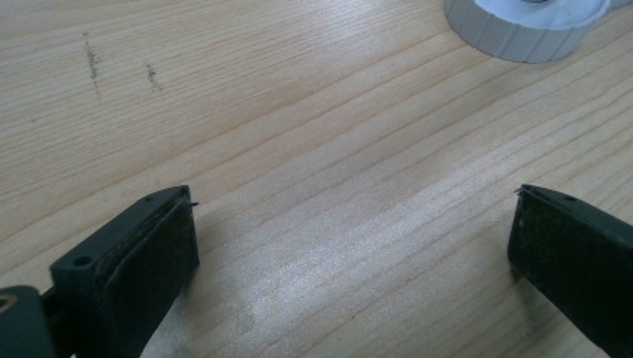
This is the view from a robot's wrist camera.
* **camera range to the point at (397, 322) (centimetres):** 8.7
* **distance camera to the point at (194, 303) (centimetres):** 9.0
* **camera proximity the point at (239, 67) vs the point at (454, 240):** point at (454, 240)
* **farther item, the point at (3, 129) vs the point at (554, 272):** point at (3, 129)
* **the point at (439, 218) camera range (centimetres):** 10.1
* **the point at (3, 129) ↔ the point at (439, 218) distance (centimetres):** 15.6
